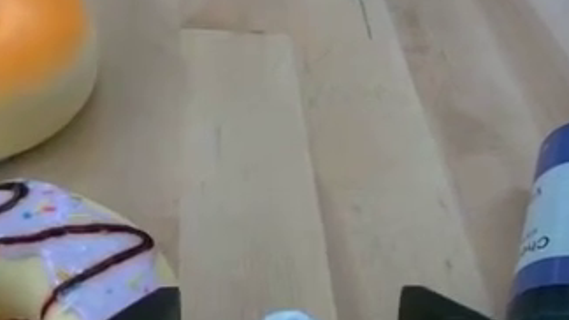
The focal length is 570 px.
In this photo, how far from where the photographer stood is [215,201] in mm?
174

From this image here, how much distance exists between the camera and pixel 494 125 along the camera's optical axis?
0.220 meters

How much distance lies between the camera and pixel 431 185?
194 mm

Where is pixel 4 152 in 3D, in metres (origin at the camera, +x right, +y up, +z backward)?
(-0.083, 0.002, -0.162)

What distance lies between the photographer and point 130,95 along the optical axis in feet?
0.652

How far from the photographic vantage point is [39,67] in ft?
0.532

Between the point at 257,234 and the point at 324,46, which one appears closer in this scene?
the point at 257,234

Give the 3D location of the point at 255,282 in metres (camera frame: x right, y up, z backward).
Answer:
(-0.008, -0.035, -0.158)

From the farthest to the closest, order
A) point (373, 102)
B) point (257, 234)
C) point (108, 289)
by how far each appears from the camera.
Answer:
point (373, 102) → point (257, 234) → point (108, 289)

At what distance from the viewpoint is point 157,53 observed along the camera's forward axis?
0.708 ft

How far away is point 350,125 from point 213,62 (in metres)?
0.057

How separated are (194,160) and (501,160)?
0.108 meters

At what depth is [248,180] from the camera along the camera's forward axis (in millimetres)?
182

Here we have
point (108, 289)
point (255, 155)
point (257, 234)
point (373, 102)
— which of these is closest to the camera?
point (108, 289)

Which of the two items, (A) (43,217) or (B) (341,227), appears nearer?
(A) (43,217)

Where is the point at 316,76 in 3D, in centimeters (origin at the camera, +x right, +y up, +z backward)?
(1.2, 3.1, -22.2)

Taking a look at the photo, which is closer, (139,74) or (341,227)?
(341,227)

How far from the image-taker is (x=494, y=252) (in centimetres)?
18.0

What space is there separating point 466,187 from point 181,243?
9.8 centimetres

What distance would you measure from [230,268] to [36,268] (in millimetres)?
56

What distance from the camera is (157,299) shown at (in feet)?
0.307

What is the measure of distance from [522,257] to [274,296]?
68 millimetres

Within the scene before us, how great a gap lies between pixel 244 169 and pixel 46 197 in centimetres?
6.9
